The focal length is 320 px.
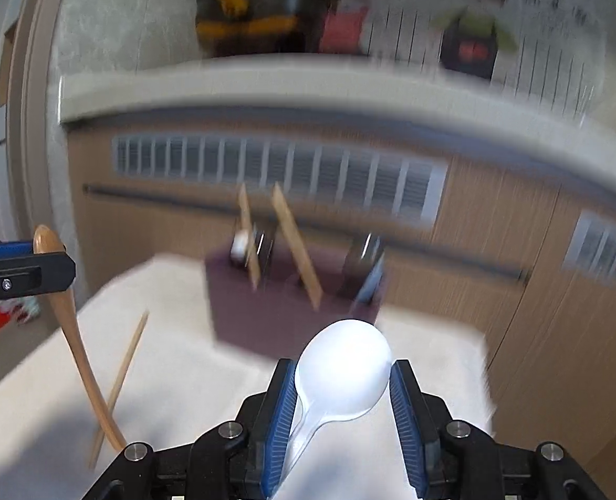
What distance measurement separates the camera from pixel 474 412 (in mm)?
273

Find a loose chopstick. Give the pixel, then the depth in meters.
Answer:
(127, 364), 0.313 meters

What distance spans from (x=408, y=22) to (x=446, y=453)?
39.90 inches

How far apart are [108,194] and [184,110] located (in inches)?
10.95

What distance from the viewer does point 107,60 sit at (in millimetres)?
602

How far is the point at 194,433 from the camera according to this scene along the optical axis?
9.79 inches

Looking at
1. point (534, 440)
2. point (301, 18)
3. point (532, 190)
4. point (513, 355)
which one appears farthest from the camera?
point (301, 18)

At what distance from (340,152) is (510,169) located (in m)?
0.213

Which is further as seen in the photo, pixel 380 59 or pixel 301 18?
pixel 380 59

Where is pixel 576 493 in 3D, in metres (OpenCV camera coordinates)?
(0.059, 0.053, 0.037)

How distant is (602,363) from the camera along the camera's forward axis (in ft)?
1.127

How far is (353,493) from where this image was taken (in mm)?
202

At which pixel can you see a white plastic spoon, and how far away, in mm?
(342, 369), 105 mm

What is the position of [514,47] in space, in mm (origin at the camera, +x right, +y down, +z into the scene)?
(557, -604, 646)

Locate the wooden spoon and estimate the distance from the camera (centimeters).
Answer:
(69, 317), 13.6 centimeters

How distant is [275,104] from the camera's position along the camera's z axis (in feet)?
1.325

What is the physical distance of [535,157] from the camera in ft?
1.014

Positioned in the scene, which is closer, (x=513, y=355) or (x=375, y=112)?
(x=375, y=112)

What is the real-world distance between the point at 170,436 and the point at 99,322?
220mm

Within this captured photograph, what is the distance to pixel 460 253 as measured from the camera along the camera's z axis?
1.276 ft
